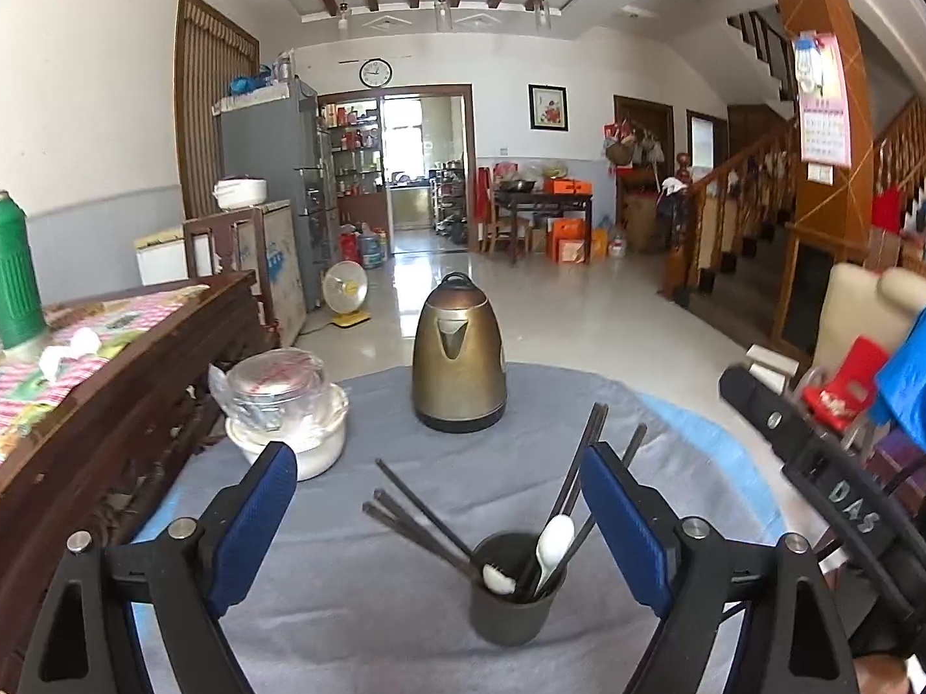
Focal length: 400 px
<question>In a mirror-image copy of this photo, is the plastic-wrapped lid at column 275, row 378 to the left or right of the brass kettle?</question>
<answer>right</answer>
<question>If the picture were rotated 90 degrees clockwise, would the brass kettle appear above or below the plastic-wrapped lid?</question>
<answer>below</answer>
